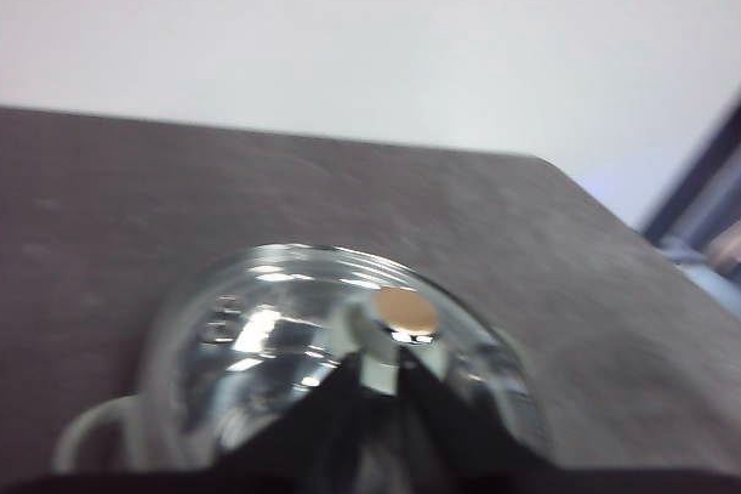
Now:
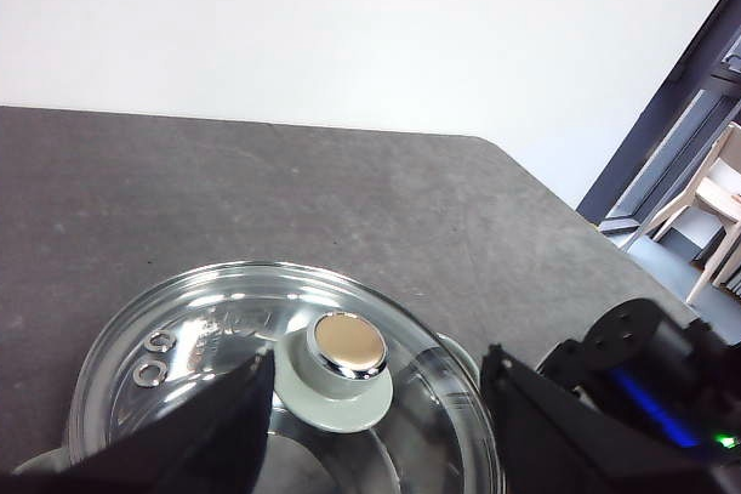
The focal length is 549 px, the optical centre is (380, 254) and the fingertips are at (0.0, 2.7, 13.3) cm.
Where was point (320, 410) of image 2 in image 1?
[375, 375]
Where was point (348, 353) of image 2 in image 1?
[405, 321]
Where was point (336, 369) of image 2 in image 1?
[393, 334]
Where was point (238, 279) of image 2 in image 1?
[299, 261]
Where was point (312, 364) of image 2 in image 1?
[370, 330]
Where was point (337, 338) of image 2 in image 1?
[395, 307]
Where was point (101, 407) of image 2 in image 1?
[172, 359]
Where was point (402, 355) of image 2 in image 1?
[450, 341]
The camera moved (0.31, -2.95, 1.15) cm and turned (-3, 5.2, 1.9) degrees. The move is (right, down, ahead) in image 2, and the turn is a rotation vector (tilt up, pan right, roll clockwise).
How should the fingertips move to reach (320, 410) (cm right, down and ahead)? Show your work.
Same point in image 1: (375, 375)
Lens distortion: small
Without the rotation = (375, 375) rotated by (3, -5.2, -1.9) degrees = (329, 347)
Parallax in y = 347 − 410 = -63 px
Pixels from centre = 347 − 254 = 93 px
Depth = (focal length × move down − pixels from centre × move ahead) ÷ parallax = (549 × (-2.95) − 93 × 1.15) ÷ (-63) = (-1619.55 − 106.95) ÷ (-63) = -1726.5 ÷ (-63) = 27.4 cm
Right of the camera = (x − centre x) × depth ÷ focal length = (320 − 380) × 27.4 ÷ 549 = -3.0 cm
Down from the camera = (y − centre y) × depth ÷ focal length = (410 − 254) × 27.4 ÷ 549 = 7.8 cm
From the fingertips = (right, down, depth) − fingertips = (-3.0, 7.8, 27.4) − (0.0, 2.7, 13.3) = (-3.0, 5.1, 14.1) cm
Would closing now pinch that exact spot? no
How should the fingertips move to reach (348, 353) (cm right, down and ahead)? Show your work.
Same point in image 1: (405, 321)
Lens distortion: small
Without the rotation = (405, 321) rotated by (3, -5.2, -1.9) degrees = (357, 292)
Parallax in y = 292 − 353 = -61 px
Pixels from centre = 292 − 254 = 38 px
Depth = (focal length × move down − pixels from centre × move ahead) ÷ parallax = (549 × (-2.95) − 38 × 1.15) ÷ (-61) = (-1619.55 − 43.7) ÷ (-61) = -1663.25 ÷ (-61) = 27.3 cm
Right of the camera = (x − centre x) × depth ÷ focal length = (348 − 380) × 27.3 ÷ 549 = -1.6 cm
Down from the camera = (y − centre y) × depth ÷ focal length = (353 − 254) × 27.3 ÷ 549 = 4.9 cm
From the fingertips = (right, down, depth) − fingertips = (-1.6, 4.9, 27.3) − (0.0, 2.7, 13.3) = (-1.6, 2.2, 14.0) cm
Would closing now pinch that exact spot? no
